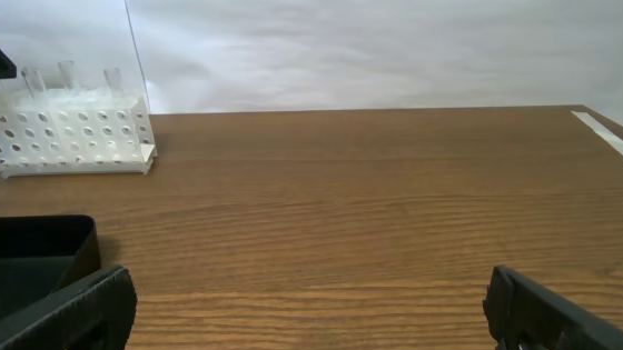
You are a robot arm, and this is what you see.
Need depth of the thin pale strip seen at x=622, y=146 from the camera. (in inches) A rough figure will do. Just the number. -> 21
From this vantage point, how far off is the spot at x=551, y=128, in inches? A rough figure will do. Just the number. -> 23
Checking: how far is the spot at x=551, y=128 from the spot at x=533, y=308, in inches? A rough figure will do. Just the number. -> 24
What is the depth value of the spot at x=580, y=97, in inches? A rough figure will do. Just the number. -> 26
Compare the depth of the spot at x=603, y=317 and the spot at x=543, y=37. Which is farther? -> spot at x=543, y=37
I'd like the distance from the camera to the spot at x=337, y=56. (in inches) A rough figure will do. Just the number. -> 23
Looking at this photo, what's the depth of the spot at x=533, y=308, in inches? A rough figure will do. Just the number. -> 3
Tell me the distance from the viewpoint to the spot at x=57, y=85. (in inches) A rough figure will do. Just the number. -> 23
